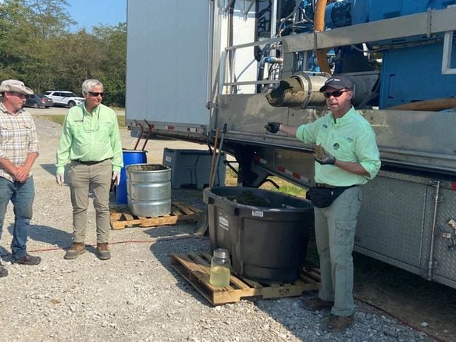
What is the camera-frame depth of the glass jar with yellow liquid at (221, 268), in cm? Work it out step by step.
Opposite edges: (222, 248), (218, 287)
Physical size across the line of sight ≈ 35.1 cm
Apparent size = sqrt((222 - 218)^2 + (287 - 248)^2) = 39 px
Focal length ≈ 480 px
Depth = focal length * physical size / apparent size = 480 * 35.1 / 39 = 432.0 cm
